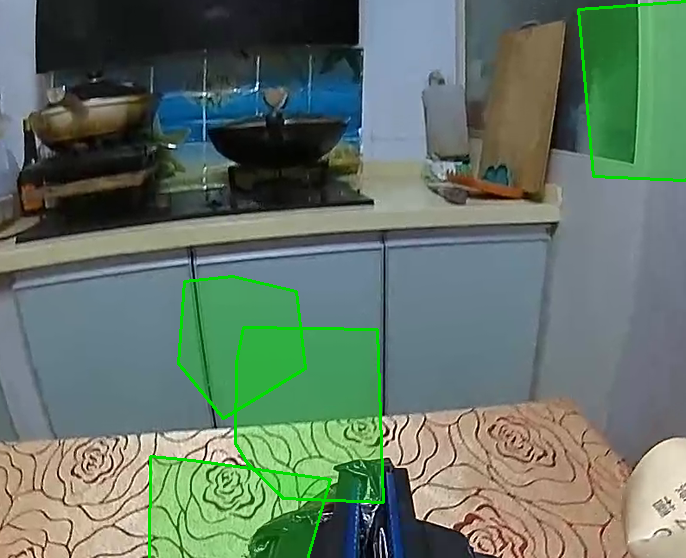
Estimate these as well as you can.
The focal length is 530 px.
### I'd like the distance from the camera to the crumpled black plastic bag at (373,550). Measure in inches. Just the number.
3.8

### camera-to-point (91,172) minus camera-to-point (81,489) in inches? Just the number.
23.1

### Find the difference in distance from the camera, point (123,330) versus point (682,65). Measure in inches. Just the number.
8.0

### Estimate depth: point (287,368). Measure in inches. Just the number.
41.1

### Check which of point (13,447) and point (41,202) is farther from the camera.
point (41,202)

